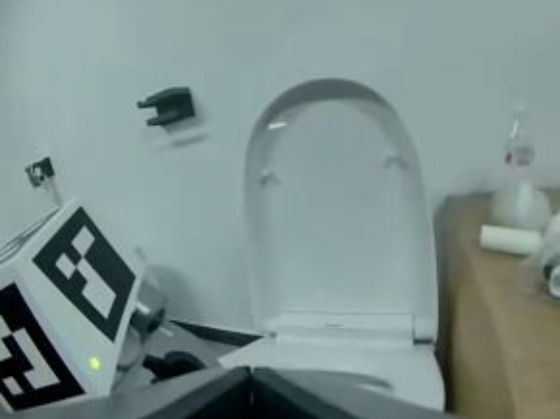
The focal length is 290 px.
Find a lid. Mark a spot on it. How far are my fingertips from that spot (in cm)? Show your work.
Where the fingertips would meet: pixel (238, 357), depth ≈ 10.7 cm
Lid: pixel (338, 211), depth ≈ 56.8 cm
Ahead = object depth − fingertip depth = 56.8 − 10.7 = 46.1 cm
Right of the fingertips ≈ 17.1 cm
Down from the fingertips ≈ -7.2 cm
Total distance = √(ahead² + right² + down²) = √(46.1² + 17.1² + (-7.2)²) = 49.7 cm
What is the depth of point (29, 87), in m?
1.355
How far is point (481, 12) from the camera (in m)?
0.490
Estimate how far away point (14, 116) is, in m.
1.547
